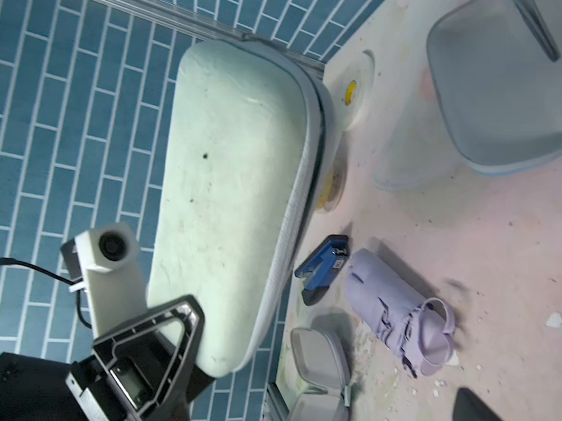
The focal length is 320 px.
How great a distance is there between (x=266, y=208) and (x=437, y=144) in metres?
0.27

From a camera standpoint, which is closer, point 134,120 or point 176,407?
point 176,407

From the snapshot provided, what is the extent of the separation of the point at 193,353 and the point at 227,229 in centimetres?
7.9

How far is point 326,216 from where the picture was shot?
593 millimetres

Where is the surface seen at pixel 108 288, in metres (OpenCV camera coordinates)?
(-0.119, 0.052, 0.237)

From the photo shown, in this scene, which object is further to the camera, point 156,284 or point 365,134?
point 365,134

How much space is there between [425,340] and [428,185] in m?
0.15

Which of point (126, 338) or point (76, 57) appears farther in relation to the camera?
point (76, 57)

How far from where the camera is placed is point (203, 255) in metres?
0.18

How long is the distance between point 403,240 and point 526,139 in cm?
16.5

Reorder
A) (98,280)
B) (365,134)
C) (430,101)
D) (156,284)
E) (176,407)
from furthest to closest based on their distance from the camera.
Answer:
1. (365,134)
2. (430,101)
3. (98,280)
4. (156,284)
5. (176,407)

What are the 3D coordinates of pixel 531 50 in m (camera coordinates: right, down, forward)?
(0.208, -0.124, 0.249)

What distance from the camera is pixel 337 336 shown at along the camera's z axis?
18.75 inches

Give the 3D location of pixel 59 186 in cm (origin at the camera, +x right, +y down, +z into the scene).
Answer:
(-42.3, -4.2, 66.5)

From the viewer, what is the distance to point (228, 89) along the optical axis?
0.478 ft

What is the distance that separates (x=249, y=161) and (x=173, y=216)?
0.07 meters

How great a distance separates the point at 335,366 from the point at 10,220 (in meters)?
0.64

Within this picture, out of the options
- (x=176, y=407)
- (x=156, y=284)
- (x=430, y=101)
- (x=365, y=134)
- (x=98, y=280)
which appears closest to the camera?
(x=176, y=407)

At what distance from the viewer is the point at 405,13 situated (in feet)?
1.49

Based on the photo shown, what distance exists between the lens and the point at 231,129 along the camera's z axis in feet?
0.49

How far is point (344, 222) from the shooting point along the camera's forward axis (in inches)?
20.39

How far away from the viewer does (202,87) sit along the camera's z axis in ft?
0.50

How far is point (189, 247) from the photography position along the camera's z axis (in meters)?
0.18
